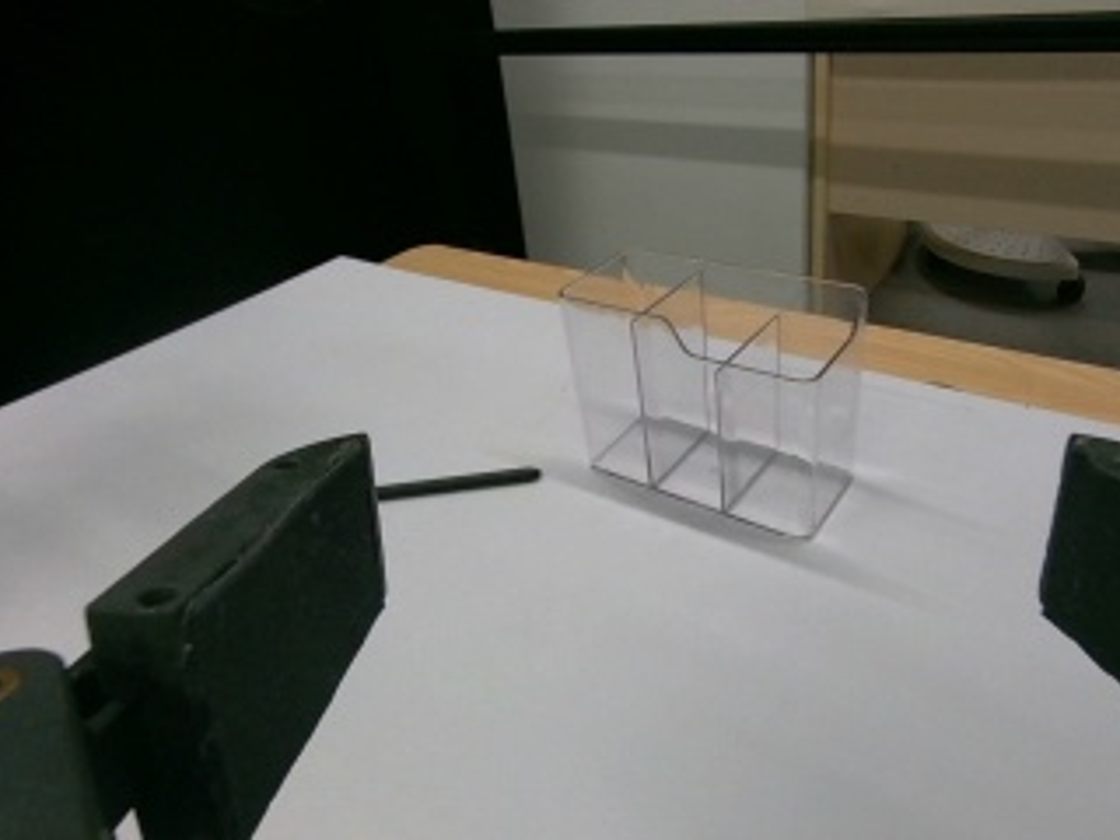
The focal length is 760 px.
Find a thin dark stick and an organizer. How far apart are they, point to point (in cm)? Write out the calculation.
Thin dark stick: at (505, 477), depth ≈ 39.9 cm
Organizer: at (666, 390), depth ≈ 34.1 cm
Gap in the image plane ≈ 9.3 cm
Depth gap = 39.9 − 34.1 = 5.8 cm
Straight-line distance = √(gap in the image plane² + depth gap²) = √(9.3² + 5.8²) = 11.0 cm
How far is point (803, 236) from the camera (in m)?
1.578
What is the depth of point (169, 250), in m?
1.174
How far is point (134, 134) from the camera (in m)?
1.090
